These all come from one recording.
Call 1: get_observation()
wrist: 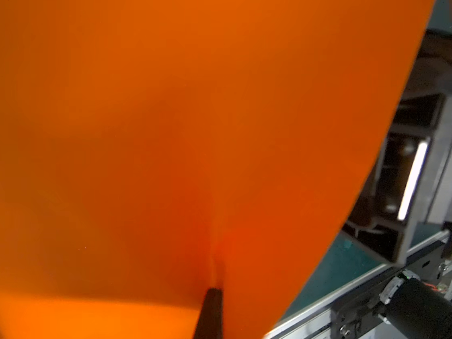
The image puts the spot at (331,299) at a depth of 33 centimetres.
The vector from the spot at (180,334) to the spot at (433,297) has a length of 35 centimetres.
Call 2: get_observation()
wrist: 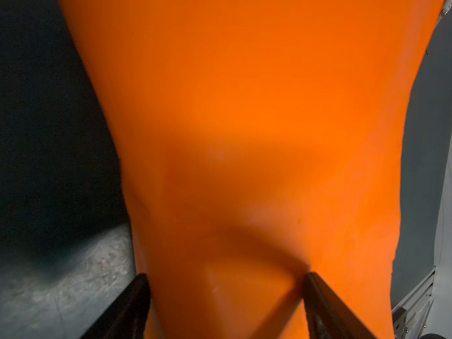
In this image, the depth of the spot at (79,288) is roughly 12 centimetres.
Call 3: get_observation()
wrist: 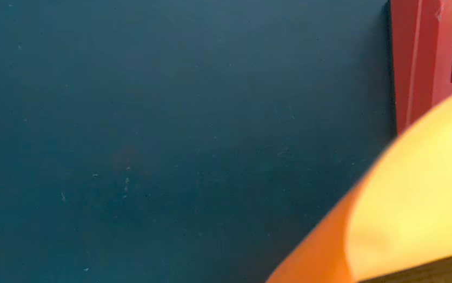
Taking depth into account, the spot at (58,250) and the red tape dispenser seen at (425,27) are 27 centimetres apart.
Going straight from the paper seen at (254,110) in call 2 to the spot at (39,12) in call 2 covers 10 centimetres.
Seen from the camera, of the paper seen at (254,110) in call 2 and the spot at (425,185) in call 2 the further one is the spot at (425,185) in call 2.
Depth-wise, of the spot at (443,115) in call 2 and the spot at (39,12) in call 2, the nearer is the spot at (39,12) in call 2.
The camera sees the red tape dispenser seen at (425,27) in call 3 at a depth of 23 centimetres.
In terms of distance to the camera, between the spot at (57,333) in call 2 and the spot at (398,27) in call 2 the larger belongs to the spot at (57,333) in call 2.
